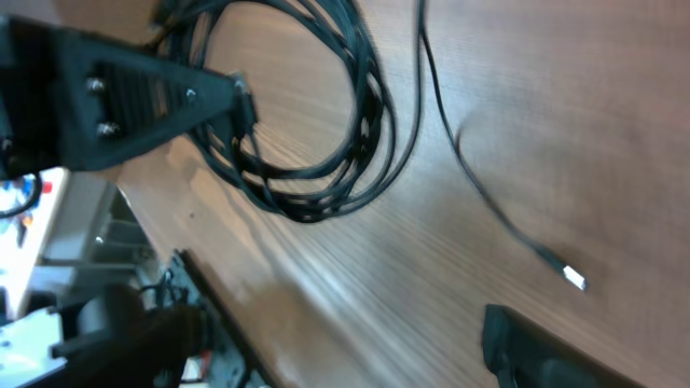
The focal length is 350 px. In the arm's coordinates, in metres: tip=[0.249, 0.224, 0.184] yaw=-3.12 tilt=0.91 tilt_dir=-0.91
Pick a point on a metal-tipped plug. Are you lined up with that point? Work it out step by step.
Metal-tipped plug: at (575, 277)
Spot straight below the gripper: (511, 299)
Offset right in the image ≈ 0.039 m
Offset up in the image ≈ 0.014 m
Image right, in the arm's axes = (cos(yaw), sin(yaw)) = (cos(-3.12), sin(-3.12)) = (-1.000, -0.022)
Image up, in the arm's axes = (-sin(yaw), cos(yaw)) = (0.022, -1.000)
Move = offset right × image right + offset up × image up = 0.039 × (-1.000, -0.022) + 0.014 × (0.022, -1.000) = (-0.039, -0.015) m
Target = tip + move = (0.249, 0.224) + (-0.039, -0.015) = (0.210, 0.209) m
Length of the move = √((-0.039)² + (-0.015)²) = 0.042 m
Lined up (within 0.02 m)? 0.042 ≥ 0.02, so no
